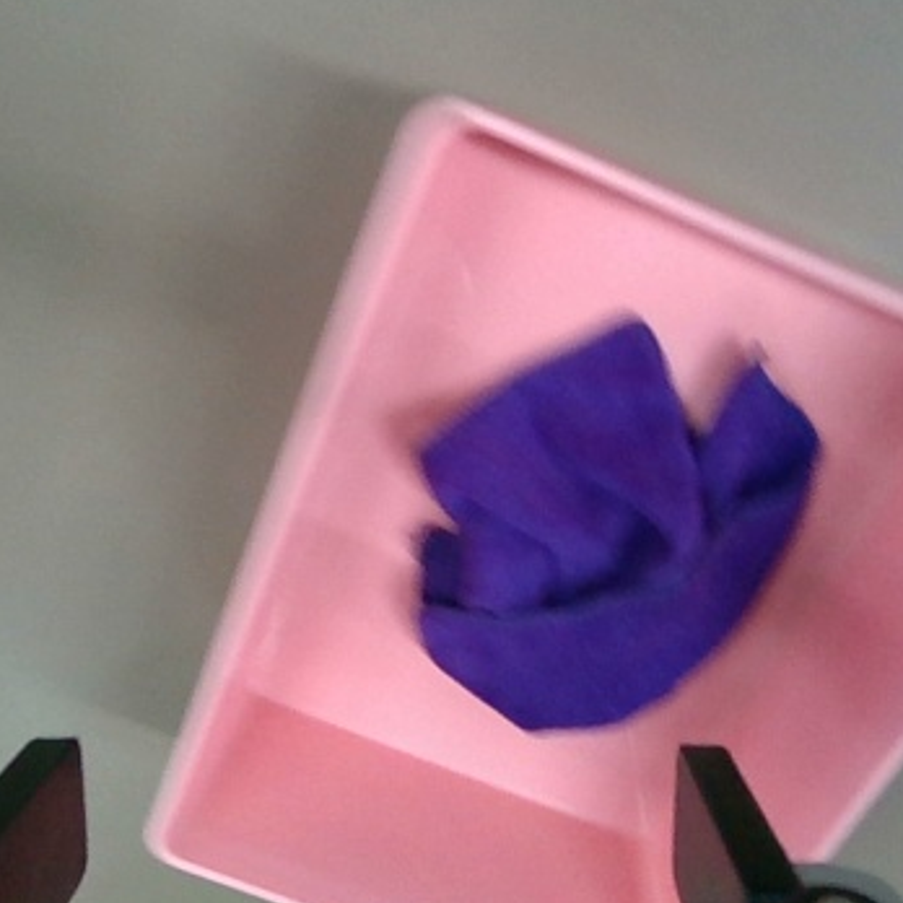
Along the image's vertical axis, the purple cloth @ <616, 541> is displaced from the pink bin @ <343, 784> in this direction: up.
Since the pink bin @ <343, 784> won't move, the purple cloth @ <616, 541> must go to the left in the image to meet it.
